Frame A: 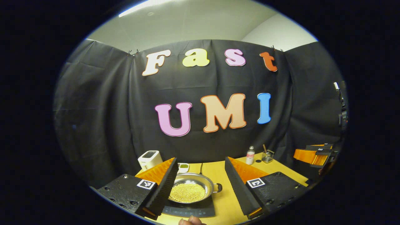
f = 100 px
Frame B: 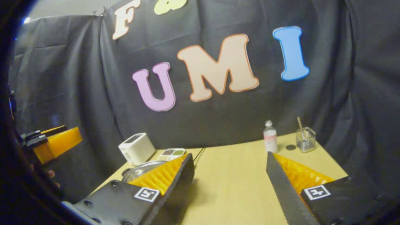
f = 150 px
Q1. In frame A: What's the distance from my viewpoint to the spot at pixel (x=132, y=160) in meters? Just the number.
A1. 0.625

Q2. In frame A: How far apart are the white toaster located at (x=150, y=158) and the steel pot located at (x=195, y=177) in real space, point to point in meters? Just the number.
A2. 0.343

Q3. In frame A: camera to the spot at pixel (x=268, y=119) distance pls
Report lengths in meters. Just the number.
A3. 0.720

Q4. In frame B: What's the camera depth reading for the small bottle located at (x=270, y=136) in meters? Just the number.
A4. 0.611

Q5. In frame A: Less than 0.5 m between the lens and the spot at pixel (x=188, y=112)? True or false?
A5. False.

